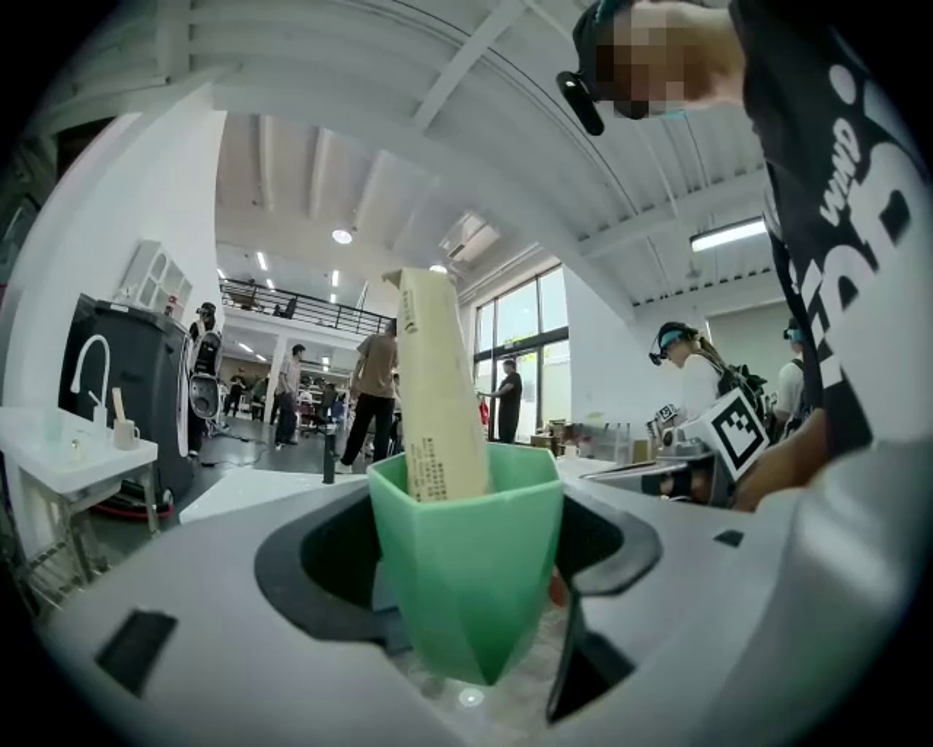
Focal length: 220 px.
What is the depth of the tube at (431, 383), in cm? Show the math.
Real span: about 3.5 cm
Endpoints: (400, 387), (471, 379)
Span in pixels = sqrt((471 - 400)^2 + (387 - 379)^2) = 71 px
Depth = focal length * real span / span in pixels = 220 * 3.5 / 71 = 10.8 cm
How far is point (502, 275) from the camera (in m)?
5.682
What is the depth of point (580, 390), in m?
3.716
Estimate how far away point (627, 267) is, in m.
2.206
